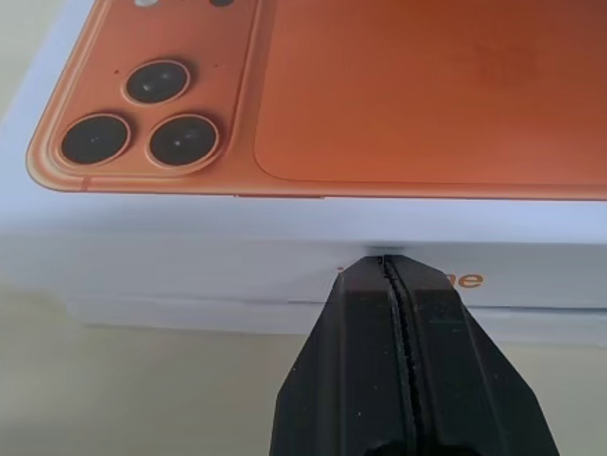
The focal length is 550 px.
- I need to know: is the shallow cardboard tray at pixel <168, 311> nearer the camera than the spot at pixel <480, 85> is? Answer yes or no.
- No.
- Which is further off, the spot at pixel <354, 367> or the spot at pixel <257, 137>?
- The spot at pixel <257, 137>.
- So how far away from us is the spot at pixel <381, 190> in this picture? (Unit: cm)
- 9.6cm.
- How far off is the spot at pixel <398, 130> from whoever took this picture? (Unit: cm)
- 10.2cm.
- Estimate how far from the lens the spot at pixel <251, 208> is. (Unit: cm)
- 9.8cm.
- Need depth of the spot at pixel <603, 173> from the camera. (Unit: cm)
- 9.4cm.
